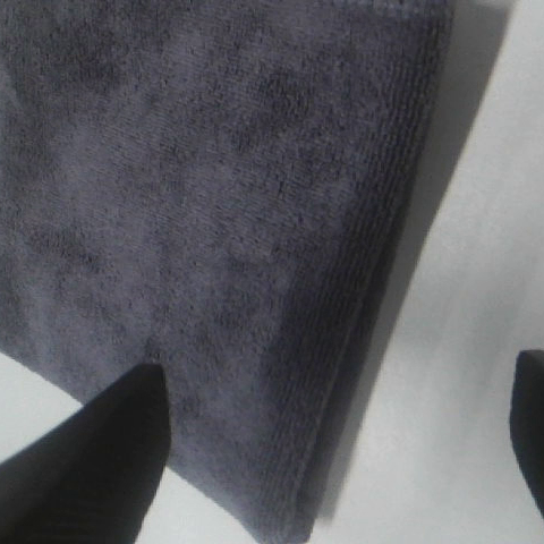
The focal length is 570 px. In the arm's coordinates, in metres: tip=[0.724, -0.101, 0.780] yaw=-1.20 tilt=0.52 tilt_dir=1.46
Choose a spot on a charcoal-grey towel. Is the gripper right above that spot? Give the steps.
Charcoal-grey towel: at (204, 158)
Where the gripper would land: (405, 341)
Gap right in the image ≈ -0.058 m
Gap up in the image ≈ 0.053 m
Image right, in the arm's axes = (cos(yaw), sin(yaw)) = (cos(-1.20), sin(-1.20)) = (0.362, -0.932)
Image up, in the arm's axes = (-sin(yaw), cos(yaw)) = (0.932, 0.362)
Move = gap right * image right + gap up * image up = -0.058 * (0.362, -0.932) + 0.053 * (0.932, 0.362) = (0.028, 0.073) m
Target = tip + move = (0.724, -0.101) + (0.028, 0.073) = (0.752, -0.028) m
Length of the move = sqrt(0.028^2 + 0.073^2) = 0.078 m
Lined up (within 0.02 m)? 0.078 >= 0.02, so no
